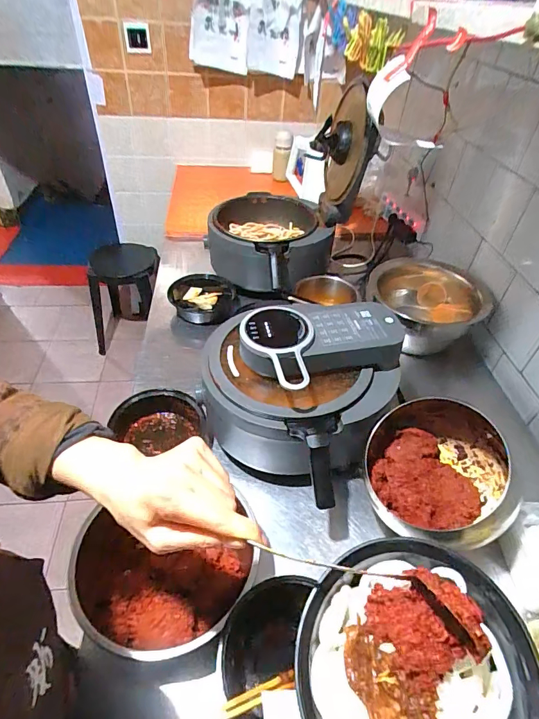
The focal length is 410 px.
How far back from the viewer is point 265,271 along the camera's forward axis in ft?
3.344

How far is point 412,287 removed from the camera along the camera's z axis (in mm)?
1038

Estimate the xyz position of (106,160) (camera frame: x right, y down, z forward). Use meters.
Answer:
(-0.702, -0.853, 1.742)

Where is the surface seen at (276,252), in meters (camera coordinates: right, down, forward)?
(0.016, -0.258, 0.979)

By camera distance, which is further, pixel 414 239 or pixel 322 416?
pixel 414 239

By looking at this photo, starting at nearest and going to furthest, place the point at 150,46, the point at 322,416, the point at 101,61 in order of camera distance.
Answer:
the point at 322,416, the point at 150,46, the point at 101,61

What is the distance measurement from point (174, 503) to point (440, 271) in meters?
0.923

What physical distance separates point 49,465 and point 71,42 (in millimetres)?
1723

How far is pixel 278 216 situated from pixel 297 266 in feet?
0.778

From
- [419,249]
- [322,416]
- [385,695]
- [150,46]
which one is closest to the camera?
[385,695]

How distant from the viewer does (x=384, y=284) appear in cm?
105.5

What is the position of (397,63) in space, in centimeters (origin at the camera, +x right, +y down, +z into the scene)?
(14.0, -32.4, 44.3)

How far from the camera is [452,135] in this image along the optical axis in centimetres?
103.1

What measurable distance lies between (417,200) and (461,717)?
1.273m

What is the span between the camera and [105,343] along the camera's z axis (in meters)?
2.193

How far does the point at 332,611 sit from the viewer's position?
1.100 feet

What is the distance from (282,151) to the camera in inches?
60.36

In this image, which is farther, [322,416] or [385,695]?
[322,416]

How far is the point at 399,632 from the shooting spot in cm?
28.9

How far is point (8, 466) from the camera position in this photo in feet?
1.184

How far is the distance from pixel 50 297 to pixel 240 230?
5.475 ft

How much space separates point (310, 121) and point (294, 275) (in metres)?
0.972

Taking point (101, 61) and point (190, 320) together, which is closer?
point (190, 320)
